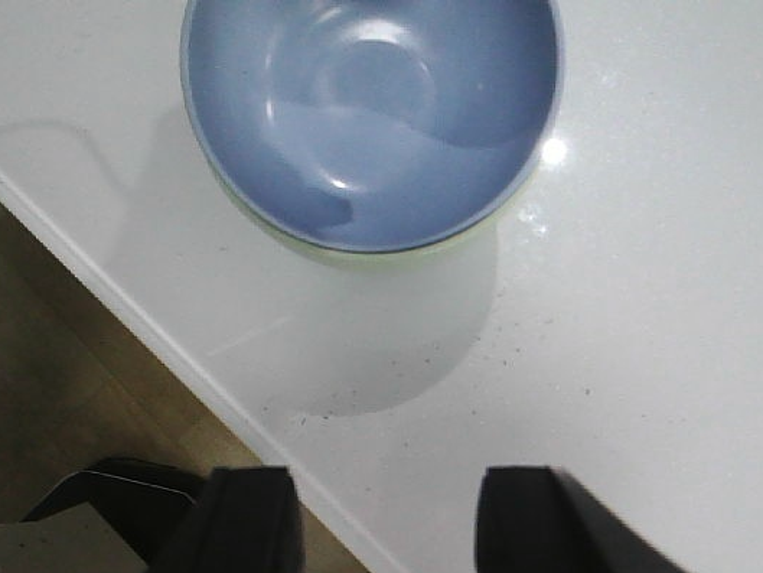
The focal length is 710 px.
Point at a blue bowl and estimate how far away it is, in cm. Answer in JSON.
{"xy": [371, 123], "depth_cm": 31.4}
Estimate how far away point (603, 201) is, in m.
0.319
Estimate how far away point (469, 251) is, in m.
0.314
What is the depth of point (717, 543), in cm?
27.5
